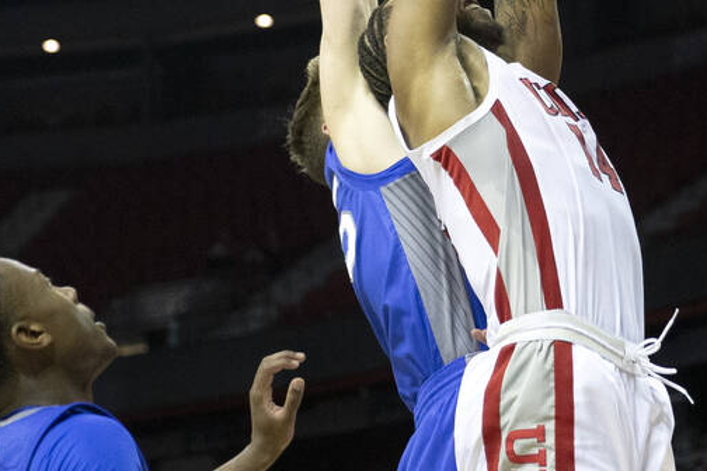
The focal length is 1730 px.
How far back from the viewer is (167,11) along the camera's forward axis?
22593 millimetres

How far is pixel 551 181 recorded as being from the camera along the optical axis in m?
3.05

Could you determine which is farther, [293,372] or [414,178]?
[293,372]

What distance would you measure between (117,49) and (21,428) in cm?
2052

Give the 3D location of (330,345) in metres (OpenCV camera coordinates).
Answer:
(-0.24, 1.16, 18.33)

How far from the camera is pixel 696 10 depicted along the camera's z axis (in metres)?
20.4

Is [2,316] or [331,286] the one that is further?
[331,286]

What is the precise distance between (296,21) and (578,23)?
12.2 feet

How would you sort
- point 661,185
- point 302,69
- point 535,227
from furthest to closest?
point 302,69 → point 661,185 → point 535,227

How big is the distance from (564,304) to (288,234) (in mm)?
17563

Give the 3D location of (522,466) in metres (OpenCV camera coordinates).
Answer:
(0.28, 0.38, 2.87)

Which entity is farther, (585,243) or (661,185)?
(661,185)

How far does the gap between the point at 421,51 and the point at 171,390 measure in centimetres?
1625

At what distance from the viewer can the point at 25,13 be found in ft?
74.8

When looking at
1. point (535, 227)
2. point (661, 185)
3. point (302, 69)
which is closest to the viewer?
point (535, 227)

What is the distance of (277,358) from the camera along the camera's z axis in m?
3.56

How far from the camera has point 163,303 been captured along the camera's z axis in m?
20.3

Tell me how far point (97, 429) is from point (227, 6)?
64.3ft

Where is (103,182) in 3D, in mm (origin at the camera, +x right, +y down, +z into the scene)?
(-3121, -665, 21988)

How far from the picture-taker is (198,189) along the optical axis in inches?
846

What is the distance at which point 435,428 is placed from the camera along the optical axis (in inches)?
123

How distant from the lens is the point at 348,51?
341 centimetres

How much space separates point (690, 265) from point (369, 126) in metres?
13.8
